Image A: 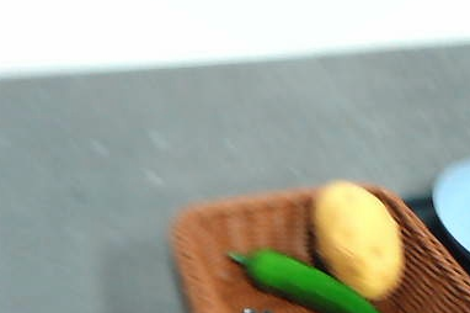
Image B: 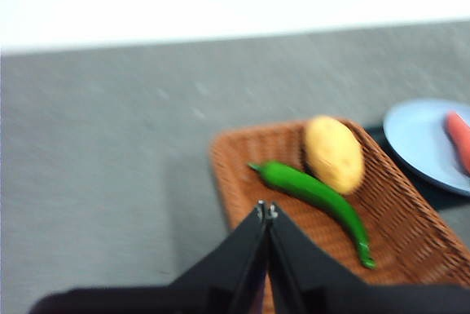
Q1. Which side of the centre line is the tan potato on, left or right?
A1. right

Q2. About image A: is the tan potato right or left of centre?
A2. right

